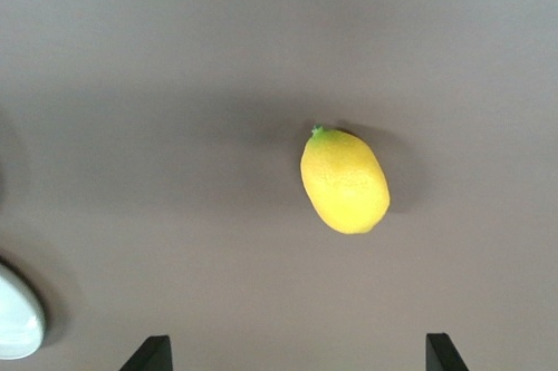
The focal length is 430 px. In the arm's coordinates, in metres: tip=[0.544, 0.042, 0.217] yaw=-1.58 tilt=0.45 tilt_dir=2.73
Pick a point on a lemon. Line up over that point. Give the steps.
Lemon: pixel (342, 173)
Going straight down, the gripper lands at: (361, 123)
Gap right in the picture ~ -0.008 m
Gap up in the picture ~ -0.017 m
Picture right, in the arm's axes = (cos(yaw), sin(yaw)) = (cos(-1.58), sin(-1.58)) = (-0.009, -1.000)
Picture up, in the arm's axes = (-sin(yaw), cos(yaw)) = (1.000, -0.009)
Move = gap right * picture right + gap up * picture up = -0.008 * (-0.009, -1.000) + (-0.017) * (1.000, -0.009) = (-0.017, 0.008) m
New position = tip + move = (0.544, 0.042) + (-0.017, 0.008) = (0.527, 0.050) m
Distance to move = sqrt((-0.017)**2 + 0.008**2) = 0.019 m
Lined up before moving (within 0.02 m)? 0.019 < 0.02, so yes
